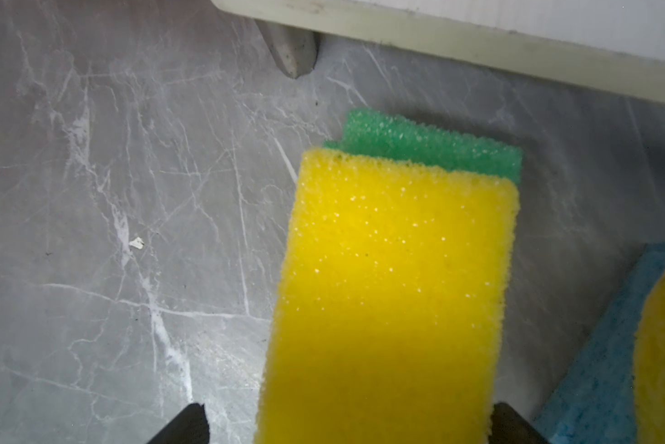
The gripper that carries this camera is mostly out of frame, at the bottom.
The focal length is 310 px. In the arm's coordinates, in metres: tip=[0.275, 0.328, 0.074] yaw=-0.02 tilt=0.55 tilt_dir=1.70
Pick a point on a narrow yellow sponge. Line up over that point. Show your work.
Narrow yellow sponge: pixel (373, 419)
Spot straight below the gripper: (348, 420)
Gap right in the picture ~ 0.008 m
Gap up in the picture ~ 0.003 m
Picture right, in the arm's axes = (cos(yaw), sin(yaw)) = (cos(-0.02), sin(-0.02)) = (1.000, -0.020)
Picture up, in the arm's axes = (-sin(yaw), cos(yaw)) = (0.020, 1.000)
Move = gap right * picture right + gap up * picture up = 0.008 * (1.000, -0.020) + 0.003 * (0.020, 1.000) = (0.008, 0.003) m
New position = tip + move = (0.275, 0.328) + (0.008, 0.003) = (0.283, 0.331) m
Distance to move = sqrt(0.008**2 + 0.003**2) = 0.009 m
Lined up to begin with (within 0.02 m)? 0.009 < 0.02, so yes
